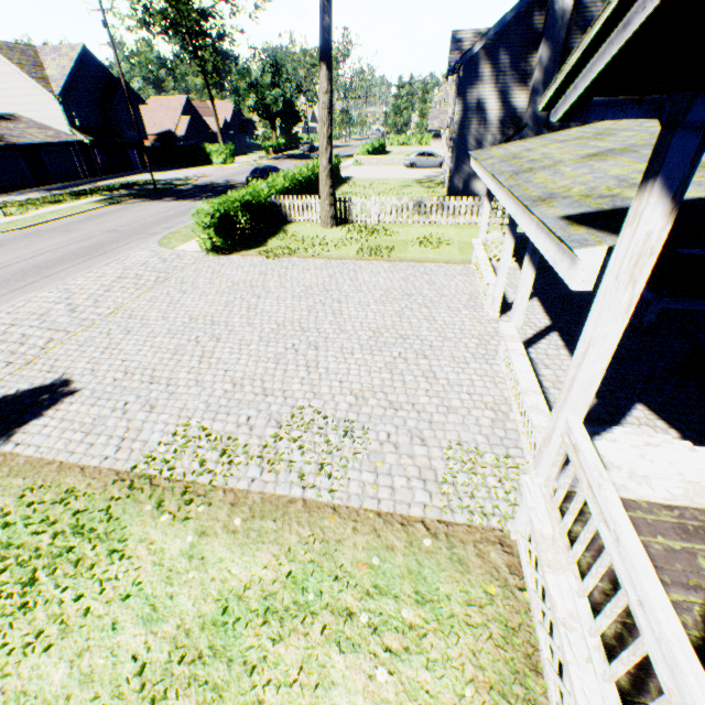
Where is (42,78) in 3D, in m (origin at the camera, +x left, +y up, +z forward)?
(28.86, 25.48, 32.81)

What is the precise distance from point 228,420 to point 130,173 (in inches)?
1825

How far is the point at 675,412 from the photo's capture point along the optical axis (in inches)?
243

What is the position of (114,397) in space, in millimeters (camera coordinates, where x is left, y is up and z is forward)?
(4678, -875, 6914)

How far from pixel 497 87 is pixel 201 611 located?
2470cm

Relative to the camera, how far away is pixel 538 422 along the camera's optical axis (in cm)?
475

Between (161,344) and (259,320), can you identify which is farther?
(259,320)

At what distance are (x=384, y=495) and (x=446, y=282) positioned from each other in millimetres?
8063

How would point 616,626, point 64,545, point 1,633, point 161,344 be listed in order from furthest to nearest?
point 161,344
point 64,545
point 1,633
point 616,626

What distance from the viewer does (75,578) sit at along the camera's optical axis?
13.6 feet

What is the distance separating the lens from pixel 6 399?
6938mm

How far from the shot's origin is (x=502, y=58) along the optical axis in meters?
18.3

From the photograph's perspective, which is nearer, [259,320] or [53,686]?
[53,686]

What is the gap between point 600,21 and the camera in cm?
176

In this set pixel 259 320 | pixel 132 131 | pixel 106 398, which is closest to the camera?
pixel 106 398

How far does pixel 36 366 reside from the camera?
788cm

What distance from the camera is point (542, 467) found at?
12.1 feet

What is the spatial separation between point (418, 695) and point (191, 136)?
62.3 m

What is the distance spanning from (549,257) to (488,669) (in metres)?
4.13

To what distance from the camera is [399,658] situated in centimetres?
346

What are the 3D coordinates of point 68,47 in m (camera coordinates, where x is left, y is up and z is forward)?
(27.84, 29.89, 34.59)

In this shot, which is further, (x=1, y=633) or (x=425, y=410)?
(x=425, y=410)

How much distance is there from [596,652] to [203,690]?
11.1ft
